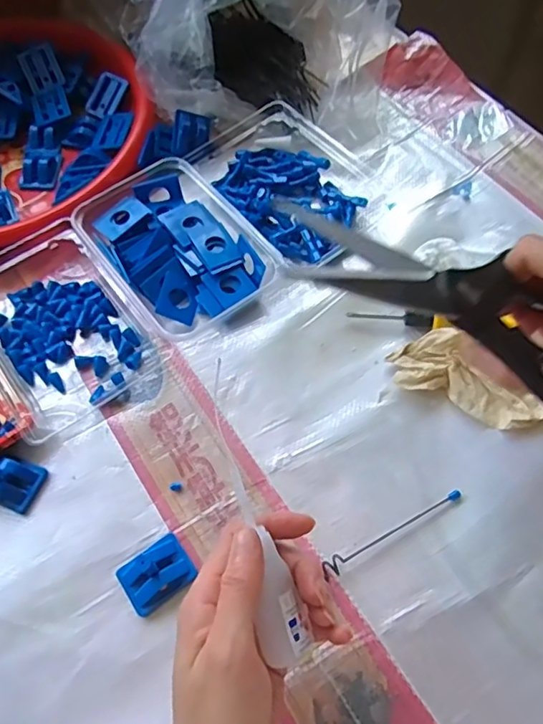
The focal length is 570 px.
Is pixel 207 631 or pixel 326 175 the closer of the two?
pixel 207 631

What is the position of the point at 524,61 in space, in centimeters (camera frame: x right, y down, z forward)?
(60.5, -72.0, 135.8)

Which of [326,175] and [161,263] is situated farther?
[326,175]

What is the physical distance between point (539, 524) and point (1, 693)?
35.3 cm

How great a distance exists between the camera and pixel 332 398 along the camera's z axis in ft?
1.401

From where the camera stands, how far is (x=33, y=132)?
1.827 feet

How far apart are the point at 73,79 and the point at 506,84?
1.221 m

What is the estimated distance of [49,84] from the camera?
57.8 cm

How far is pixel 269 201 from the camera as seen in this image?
19.97 inches

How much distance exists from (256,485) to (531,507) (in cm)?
18.5

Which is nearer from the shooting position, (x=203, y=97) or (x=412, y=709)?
(x=412, y=709)

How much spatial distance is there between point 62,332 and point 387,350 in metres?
0.260

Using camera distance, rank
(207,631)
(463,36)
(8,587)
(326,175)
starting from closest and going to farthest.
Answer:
(207,631) → (8,587) → (326,175) → (463,36)

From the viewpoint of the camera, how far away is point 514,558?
367 millimetres

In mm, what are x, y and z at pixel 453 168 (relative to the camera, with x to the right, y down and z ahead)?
(171, -181, 531)

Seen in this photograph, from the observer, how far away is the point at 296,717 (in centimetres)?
33.0

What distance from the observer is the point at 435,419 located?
0.410 m

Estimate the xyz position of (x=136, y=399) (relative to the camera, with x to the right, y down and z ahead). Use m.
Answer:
(-0.103, 0.029, 0.434)

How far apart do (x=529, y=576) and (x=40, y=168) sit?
0.530 metres

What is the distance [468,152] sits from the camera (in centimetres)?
53.5

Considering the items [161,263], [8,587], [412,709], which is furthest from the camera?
[161,263]

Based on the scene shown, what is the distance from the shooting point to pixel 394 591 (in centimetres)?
35.8

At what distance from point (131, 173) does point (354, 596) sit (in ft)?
1.299
